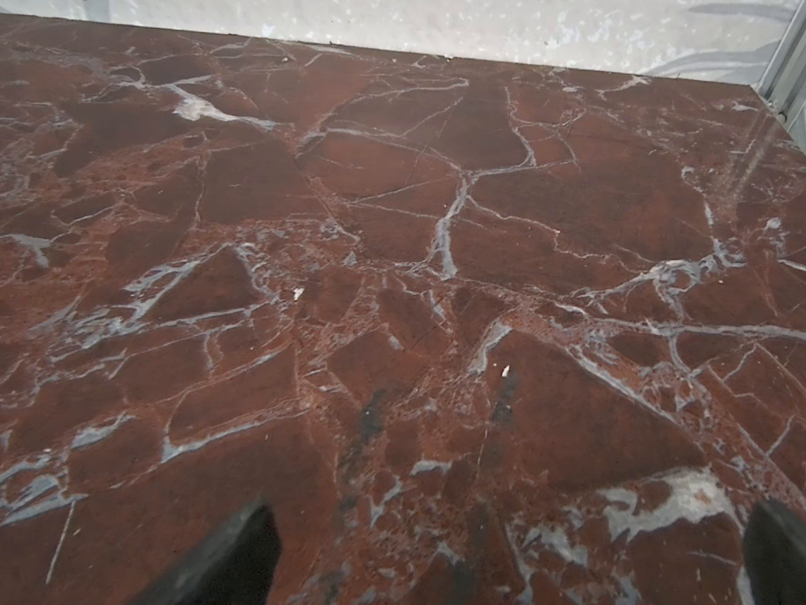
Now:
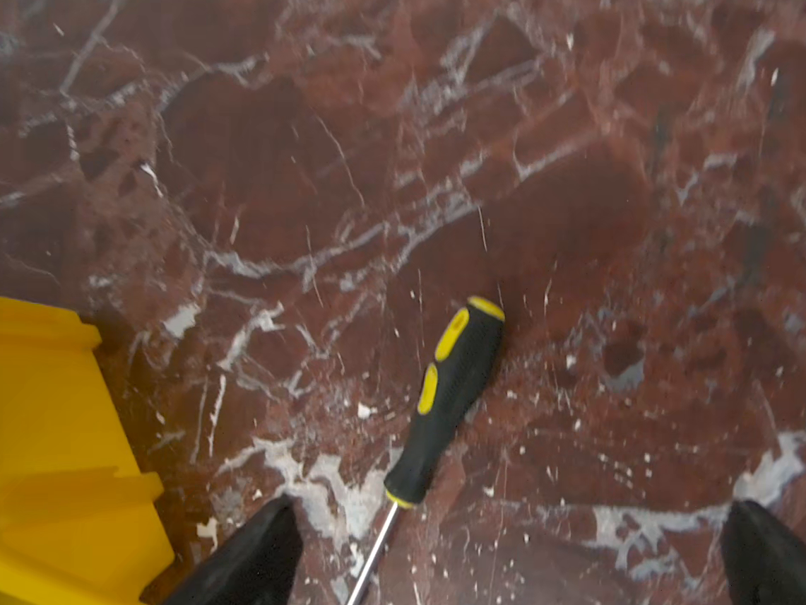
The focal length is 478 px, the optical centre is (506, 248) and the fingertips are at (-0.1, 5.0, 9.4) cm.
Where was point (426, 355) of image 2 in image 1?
out of view
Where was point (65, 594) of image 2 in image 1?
out of view
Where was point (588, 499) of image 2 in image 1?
out of view
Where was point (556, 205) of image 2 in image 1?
[196, 510]
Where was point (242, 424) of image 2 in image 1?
out of view
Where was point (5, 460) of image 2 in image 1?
out of view
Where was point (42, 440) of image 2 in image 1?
out of view
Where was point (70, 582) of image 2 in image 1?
out of view
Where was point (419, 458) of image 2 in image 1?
out of view
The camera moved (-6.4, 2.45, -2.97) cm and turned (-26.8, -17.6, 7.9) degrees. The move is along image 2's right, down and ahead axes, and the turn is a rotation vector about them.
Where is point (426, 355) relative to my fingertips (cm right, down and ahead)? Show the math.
In image 1: out of view, so can't triangulate
Estimated depth ~ 22.5 cm
Right of the camera ~ -3.8 cm
Down from the camera ~ 4.7 cm
From the fingertips = (right, down, depth) - fingertips = (-3.8, 4.7, 22.5) - (-0.1, 5.0, 9.4) = (-3.7, -0.3, 13.1) cm
Is that point where the fingertips would close? no
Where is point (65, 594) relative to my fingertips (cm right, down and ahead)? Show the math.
In image 1: out of view, so can't triangulate
Estimated depth ~ 16.7 cm
Right of the camera ~ -15.5 cm
Down from the camera ~ 11.4 cm
From the fingertips = (right, down, depth) - fingertips = (-15.5, 11.4, 16.7) - (-0.1, 5.0, 9.4) = (-15.4, 6.4, 7.3) cm
Is that point where the fingertips would close? no
